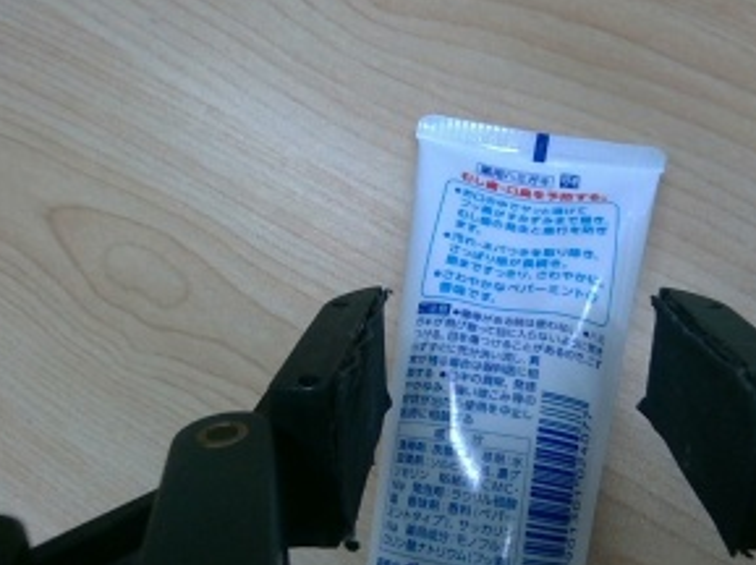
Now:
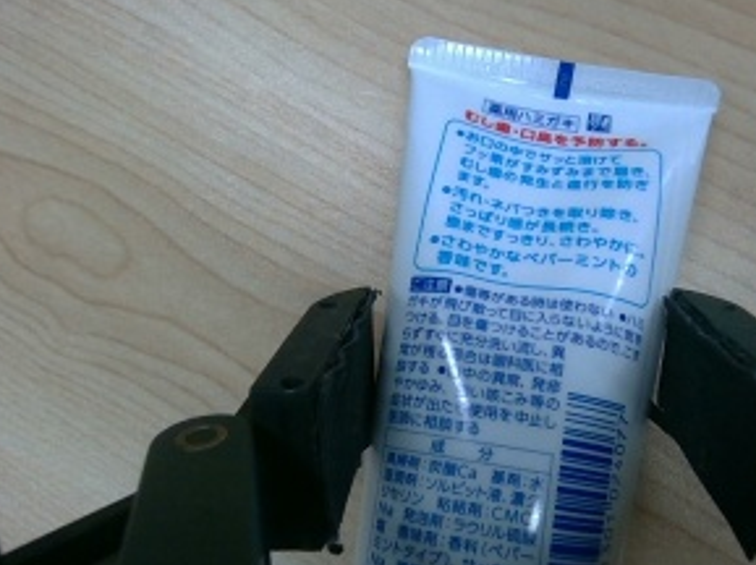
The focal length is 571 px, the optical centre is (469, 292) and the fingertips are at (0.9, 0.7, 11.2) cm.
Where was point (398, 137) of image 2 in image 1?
[408, 193]
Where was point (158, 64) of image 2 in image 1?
[216, 137]
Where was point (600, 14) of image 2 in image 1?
[569, 95]
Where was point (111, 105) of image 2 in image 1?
[177, 170]
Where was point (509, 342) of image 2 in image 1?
[496, 352]
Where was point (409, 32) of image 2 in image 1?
[416, 111]
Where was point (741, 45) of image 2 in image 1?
[684, 119]
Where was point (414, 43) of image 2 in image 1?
[421, 119]
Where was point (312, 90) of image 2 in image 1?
[339, 157]
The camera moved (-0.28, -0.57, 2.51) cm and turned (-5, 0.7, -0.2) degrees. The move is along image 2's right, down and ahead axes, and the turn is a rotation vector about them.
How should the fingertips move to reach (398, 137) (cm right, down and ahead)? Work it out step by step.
Same point in image 1: (408, 193)
Lens distortion: small
Without the rotation = (408, 193) rotated by (5, -0.7, 0.2) degrees = (400, 140)
Parallax in y = 140 - 137 = 3 px, too small to triangulate
Depth by eye: about 11.8 cm
Right of the camera = (x - centre x) * depth / focal length = (398 - 469) * 11.8 / 571 = -1.5 cm
Down from the camera = (y - centre y) * depth / focal length = (137 - 292) * 11.8 / 571 = -3.2 cm
From the fingertips = (right, down, depth) - fingertips = (-1.5, -3.2, 11.8) - (0.9, 0.7, 11.2) = (-2.4, -3.9, 0.6) cm
Would the fingertips close on that exact spot? no
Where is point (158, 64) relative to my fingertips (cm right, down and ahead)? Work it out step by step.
Same point in image 1: (216, 137)
Lens distortion: small
Without the rotation = (216, 137) rotated by (5, -0.7, 0.2) degrees = (201, 80)
Parallax in x = 201 - 158 = 43 px
Pixels from centre = 201 - 469 = -268 px
Depth = (focal length * move right - pixels from centre * move ahead) / parallax = (571 * (-0.28) - (-268) * 2.51) / 43 = (-159.88 - (-672.68)) / 43 = 512.8 / 43 = 11.9 cm
Right of the camera = (x - centre x) * depth / focal length = (158 - 469) * 11.9 / 571 = -6.5 cm
Down from the camera = (y - centre y) * depth / focal length = (64 - 292) * 11.9 / 571 = -4.8 cm
From the fingertips = (right, down, depth) - fingertips = (-6.5, -4.8, 11.9) - (0.9, 0.7, 11.2) = (-7.4, -5.5, 0.7) cm
Would the fingertips close on that exact spot? no
